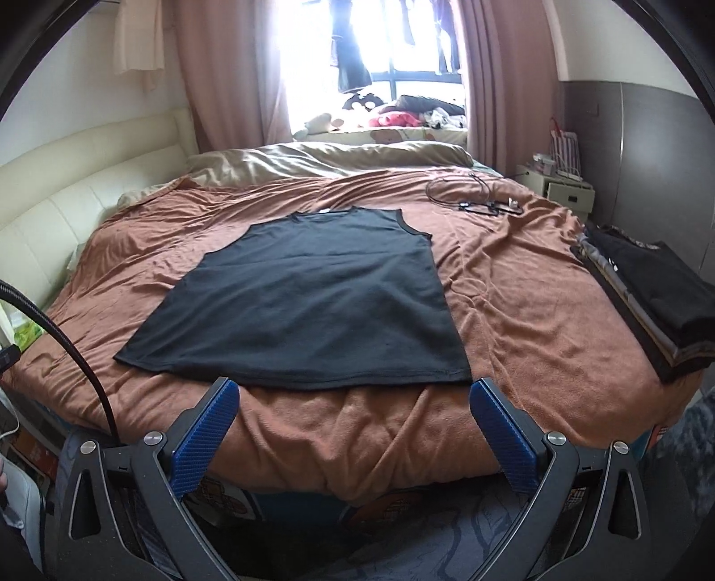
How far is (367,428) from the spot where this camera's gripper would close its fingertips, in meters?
0.116

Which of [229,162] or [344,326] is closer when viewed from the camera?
[344,326]

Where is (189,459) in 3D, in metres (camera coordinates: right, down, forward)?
(-0.051, 0.048, 0.067)

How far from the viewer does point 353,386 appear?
0.256 metres

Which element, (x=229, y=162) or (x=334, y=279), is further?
(x=229, y=162)

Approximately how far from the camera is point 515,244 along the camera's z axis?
1.587 ft

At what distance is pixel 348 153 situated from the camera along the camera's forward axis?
1.127 meters

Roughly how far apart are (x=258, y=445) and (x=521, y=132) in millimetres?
1797

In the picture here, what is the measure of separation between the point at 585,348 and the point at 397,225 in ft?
1.455

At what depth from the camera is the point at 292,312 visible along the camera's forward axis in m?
0.354

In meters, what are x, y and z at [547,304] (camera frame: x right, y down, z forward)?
(0.277, 0.000, 0.334)

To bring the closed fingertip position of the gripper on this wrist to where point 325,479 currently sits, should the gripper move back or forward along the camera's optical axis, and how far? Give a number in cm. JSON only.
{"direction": "forward", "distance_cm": 7.4}

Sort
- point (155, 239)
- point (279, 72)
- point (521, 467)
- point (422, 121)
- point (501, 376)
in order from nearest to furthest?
point (521, 467)
point (501, 376)
point (155, 239)
point (279, 72)
point (422, 121)

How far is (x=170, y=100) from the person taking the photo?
1.071 m

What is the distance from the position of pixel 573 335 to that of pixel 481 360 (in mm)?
150

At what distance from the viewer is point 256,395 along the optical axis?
0.842 feet

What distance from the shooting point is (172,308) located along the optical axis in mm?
389

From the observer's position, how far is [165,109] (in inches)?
41.88

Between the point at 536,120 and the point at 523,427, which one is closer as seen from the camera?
the point at 523,427

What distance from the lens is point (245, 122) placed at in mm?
1206

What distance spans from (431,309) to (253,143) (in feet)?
4.736

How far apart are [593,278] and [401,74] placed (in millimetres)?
2010

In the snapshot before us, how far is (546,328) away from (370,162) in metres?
1.087

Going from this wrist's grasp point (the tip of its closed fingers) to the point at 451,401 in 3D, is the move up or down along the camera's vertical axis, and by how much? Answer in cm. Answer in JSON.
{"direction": "down", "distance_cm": 5.2}

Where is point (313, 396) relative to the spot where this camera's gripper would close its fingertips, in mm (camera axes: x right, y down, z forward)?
(-39, 50, 124)

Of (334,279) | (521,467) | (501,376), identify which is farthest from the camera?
(334,279)

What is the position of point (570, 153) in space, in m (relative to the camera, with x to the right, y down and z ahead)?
(1.269, -0.883, 1.095)
